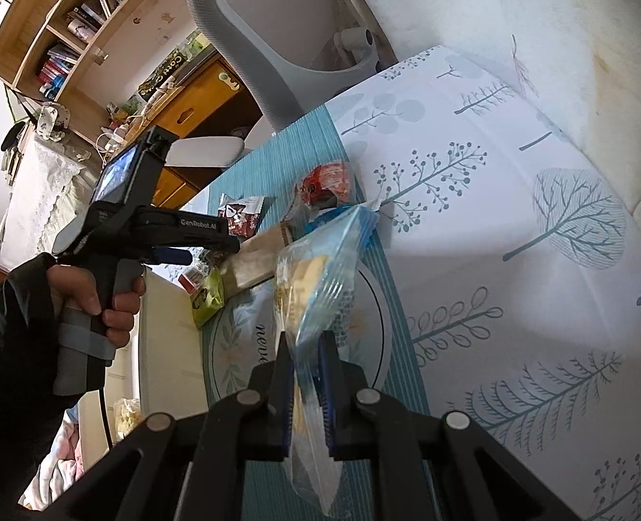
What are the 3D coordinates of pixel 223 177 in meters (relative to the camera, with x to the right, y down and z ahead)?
(-0.157, -0.135, 0.444)

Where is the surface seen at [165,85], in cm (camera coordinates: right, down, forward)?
(-61.6, -71.0, 90.7)

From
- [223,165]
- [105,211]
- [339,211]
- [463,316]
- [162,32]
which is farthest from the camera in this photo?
[162,32]

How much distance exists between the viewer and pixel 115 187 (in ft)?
0.578

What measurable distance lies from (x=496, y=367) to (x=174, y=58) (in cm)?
149.4

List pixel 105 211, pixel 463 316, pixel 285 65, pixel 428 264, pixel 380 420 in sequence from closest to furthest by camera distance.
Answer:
pixel 380 420
pixel 105 211
pixel 463 316
pixel 428 264
pixel 285 65

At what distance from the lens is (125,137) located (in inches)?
40.97

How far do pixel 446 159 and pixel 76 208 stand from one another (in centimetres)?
151.9

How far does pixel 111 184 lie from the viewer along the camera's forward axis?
184mm

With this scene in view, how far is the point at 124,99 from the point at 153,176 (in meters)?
1.597

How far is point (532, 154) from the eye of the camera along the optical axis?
0.659 ft

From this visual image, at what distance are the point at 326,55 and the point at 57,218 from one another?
154.5cm

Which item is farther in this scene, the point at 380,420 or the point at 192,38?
the point at 192,38

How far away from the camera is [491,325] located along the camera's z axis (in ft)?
0.581

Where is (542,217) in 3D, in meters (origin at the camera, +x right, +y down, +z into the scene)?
(0.176, -0.034, 0.182)

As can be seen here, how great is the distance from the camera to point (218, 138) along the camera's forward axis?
0.469 meters

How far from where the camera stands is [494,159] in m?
0.221

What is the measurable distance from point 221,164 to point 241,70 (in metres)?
0.167

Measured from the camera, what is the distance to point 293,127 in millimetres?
398

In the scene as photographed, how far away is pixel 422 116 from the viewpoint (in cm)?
28.3

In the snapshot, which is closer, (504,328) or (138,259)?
(504,328)

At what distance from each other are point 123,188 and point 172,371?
182 mm

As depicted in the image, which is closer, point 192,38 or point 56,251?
point 56,251
